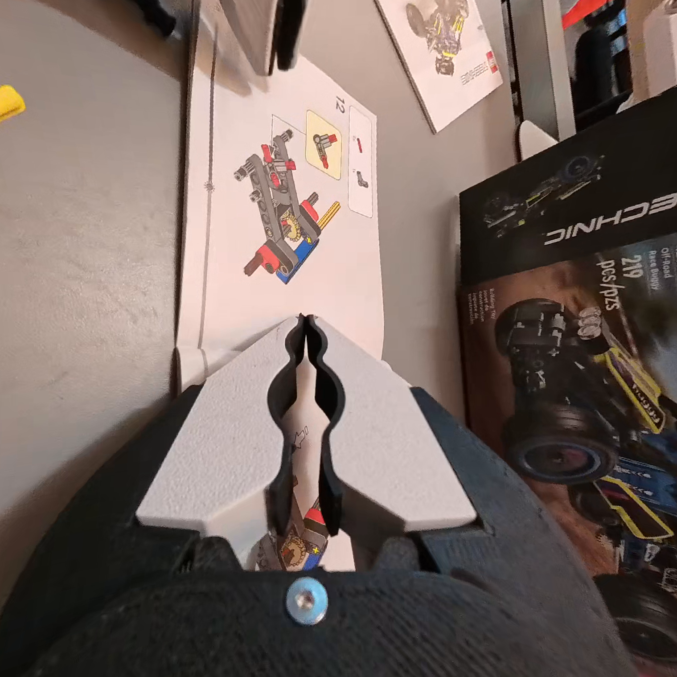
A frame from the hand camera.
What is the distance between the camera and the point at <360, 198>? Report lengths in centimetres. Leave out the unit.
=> 19.0
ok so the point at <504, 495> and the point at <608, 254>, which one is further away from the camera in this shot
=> point at <608, 254>
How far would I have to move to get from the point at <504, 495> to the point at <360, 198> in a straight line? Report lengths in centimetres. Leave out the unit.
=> 15.9
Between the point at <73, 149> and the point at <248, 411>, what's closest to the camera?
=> point at <248, 411>
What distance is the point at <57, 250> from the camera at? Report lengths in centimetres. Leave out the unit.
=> 9.9
